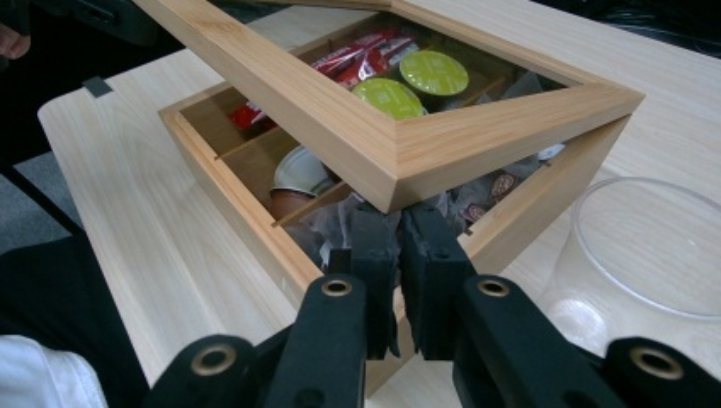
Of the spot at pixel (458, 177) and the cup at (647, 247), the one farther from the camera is the cup at (647, 247).
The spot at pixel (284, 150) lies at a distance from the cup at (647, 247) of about 8.7 inches.
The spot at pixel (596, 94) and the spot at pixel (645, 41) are 12.5 inches apart.
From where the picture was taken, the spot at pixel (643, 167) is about 12.0 inches away.
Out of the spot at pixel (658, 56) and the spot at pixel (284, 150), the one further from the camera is the spot at pixel (658, 56).
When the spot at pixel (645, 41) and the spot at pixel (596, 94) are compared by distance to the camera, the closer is the spot at pixel (596, 94).
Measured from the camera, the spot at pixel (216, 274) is 10.3 inches away.
